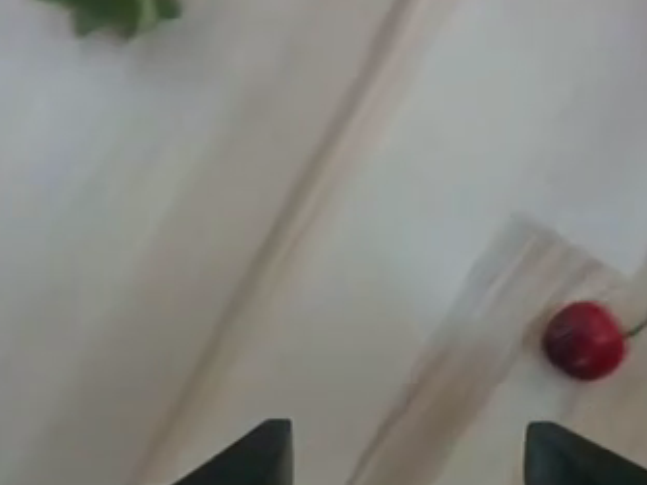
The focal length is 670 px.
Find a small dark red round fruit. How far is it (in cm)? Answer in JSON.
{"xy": [585, 334], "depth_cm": 18.5}
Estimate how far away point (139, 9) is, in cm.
18.8
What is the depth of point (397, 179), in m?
0.20
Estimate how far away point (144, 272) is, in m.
0.20
